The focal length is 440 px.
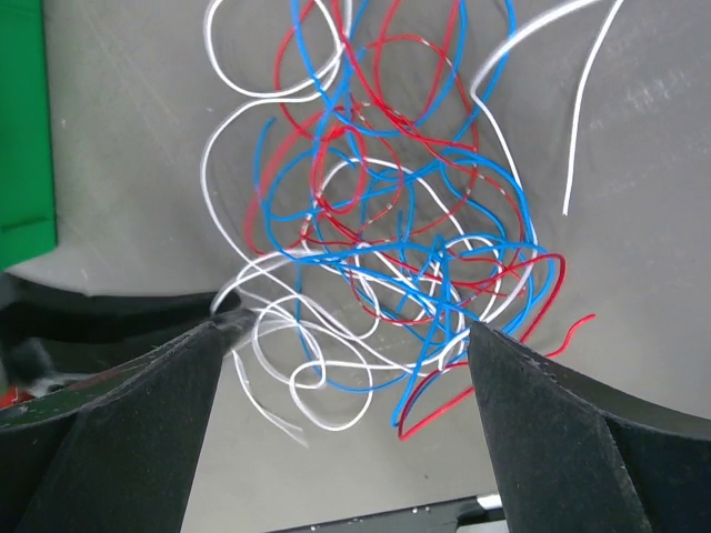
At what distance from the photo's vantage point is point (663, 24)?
175 mm

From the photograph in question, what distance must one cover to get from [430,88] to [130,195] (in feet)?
0.761

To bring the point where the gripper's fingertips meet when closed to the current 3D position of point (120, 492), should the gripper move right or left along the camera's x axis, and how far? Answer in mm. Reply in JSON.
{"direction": "left", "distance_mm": 41}

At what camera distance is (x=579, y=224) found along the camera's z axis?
210mm

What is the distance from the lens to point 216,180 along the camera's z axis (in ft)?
0.937

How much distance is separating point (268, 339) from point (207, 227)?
0.294ft

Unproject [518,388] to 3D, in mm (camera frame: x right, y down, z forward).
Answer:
(39, 29, 105)

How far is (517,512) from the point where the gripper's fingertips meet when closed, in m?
0.073

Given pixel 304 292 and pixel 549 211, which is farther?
pixel 304 292

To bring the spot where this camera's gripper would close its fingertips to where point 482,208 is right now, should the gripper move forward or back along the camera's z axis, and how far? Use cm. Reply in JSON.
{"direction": "forward", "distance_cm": 7.5}

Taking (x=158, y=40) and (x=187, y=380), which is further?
(x=158, y=40)

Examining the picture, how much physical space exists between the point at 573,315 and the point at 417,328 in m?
0.086

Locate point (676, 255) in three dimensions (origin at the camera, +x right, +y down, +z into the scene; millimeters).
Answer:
(148, -7, 198)

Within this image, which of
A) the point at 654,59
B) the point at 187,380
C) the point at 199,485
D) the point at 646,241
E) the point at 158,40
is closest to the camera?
the point at 187,380

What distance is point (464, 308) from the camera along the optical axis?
24.5cm

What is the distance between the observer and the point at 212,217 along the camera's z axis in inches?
11.68

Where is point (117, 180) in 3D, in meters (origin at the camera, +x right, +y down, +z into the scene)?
(-0.177, -0.067, 0.321)

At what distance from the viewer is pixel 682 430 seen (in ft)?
0.204

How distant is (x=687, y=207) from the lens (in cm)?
19.1

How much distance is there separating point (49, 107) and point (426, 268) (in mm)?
305

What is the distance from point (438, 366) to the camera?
0.865 feet

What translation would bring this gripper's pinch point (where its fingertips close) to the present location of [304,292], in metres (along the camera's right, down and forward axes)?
(-0.029, -0.005, 0.138)

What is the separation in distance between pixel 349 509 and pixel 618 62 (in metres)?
0.335

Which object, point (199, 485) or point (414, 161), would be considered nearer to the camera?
point (414, 161)

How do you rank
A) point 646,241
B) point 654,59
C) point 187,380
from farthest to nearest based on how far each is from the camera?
point 646,241 > point 654,59 > point 187,380

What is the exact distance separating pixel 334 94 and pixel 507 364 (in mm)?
179

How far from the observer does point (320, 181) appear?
0.842 feet
